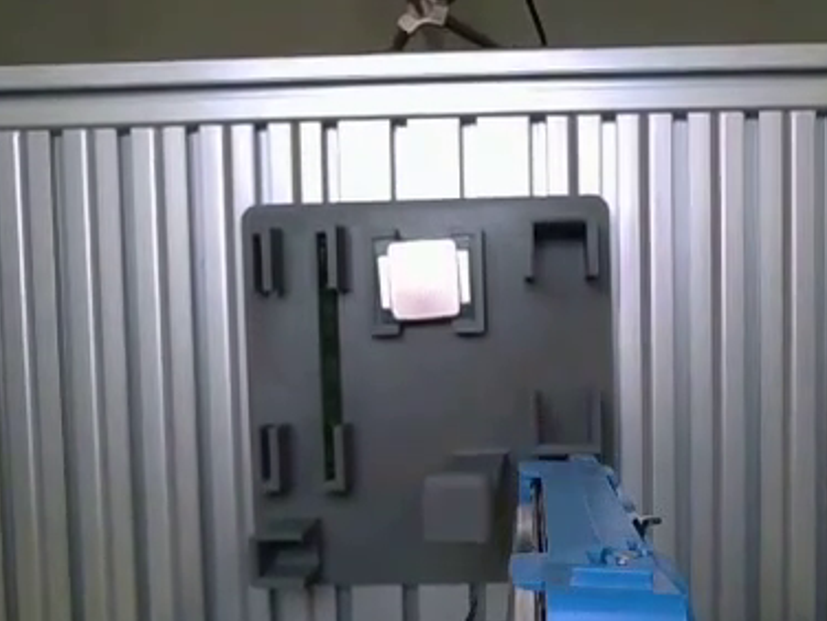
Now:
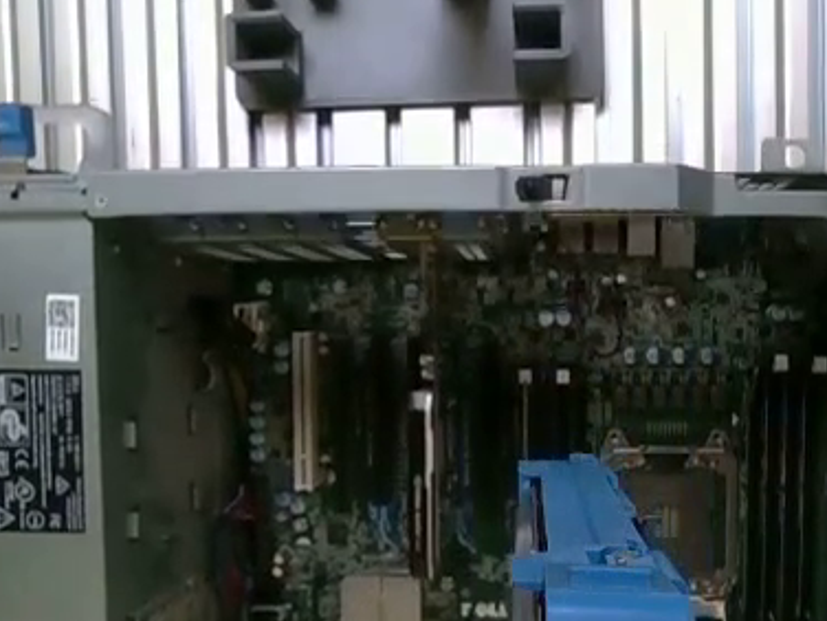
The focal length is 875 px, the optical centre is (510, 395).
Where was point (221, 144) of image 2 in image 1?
[243, 616]
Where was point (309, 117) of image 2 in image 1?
[328, 593]
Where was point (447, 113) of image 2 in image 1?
[463, 592]
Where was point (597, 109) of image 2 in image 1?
hidden
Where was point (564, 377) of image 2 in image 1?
out of view
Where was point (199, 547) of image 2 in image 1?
out of view
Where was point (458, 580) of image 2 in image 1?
out of view
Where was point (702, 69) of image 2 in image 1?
[712, 553]
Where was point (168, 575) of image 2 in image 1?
out of view
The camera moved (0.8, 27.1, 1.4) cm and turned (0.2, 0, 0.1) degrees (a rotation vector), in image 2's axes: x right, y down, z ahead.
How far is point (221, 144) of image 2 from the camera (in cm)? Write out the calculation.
Same point in image 1: (243, 616)
Lens distortion: small
Corrected for the turn = (243, 616) rotated by (-0.2, 0, -0.1) degrees = (243, 620)
Shift in y = 620 - 144 = 476 px
Pixels from centre = 620 - 395 = 225 px
Depth = (focal length * move down - pixels from centre * move ahead) / shift = (875 * 27.1 - 225 * 1.4) / 476 = (23712.5 - 315) / 476 = 23397.5 / 476 = 49.2 cm
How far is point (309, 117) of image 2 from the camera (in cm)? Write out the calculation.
Same point in image 1: (328, 593)
Lens distortion: small
Corrected for the turn = (328, 593) rotated by (-0.2, 0, -0.1) degrees = (328, 597)
Shift in y = 597 - 117 = 480 px
Pixels from centre = 597 - 395 = 202 px
Depth = (focal length * move down - pixels from centre * move ahead) / shift = (875 * 27.1 - 202 * 1.4) / 480 = (23712.5 - 282.8) / 480 = 23429.7 / 480 = 48.8 cm
